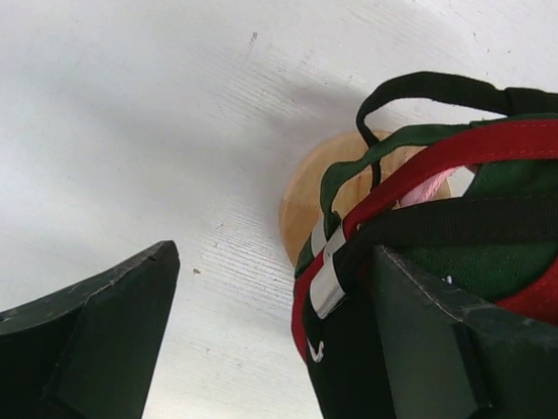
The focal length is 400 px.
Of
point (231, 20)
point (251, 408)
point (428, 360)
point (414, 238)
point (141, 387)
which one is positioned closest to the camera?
point (428, 360)

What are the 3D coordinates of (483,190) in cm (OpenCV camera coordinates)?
(7.3, -0.7, 14.0)

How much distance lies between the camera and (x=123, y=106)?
314mm

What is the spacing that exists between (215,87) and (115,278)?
0.244 meters

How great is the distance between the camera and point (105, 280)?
0.104 meters

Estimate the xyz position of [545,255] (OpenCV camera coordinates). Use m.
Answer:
(0.089, 0.015, 0.129)

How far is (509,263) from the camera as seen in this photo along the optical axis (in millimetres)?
131

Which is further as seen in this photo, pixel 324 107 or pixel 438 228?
pixel 324 107

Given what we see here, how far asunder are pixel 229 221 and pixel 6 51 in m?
0.211

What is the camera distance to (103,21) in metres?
0.298

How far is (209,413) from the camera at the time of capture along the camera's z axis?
1.285 feet

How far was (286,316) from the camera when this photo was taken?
0.378 metres

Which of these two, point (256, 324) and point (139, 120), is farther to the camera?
point (256, 324)

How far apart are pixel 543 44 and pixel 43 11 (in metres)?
0.416

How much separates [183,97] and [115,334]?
0.253 m

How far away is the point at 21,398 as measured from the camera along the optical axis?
0.066m

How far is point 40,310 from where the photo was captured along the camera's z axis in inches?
3.29
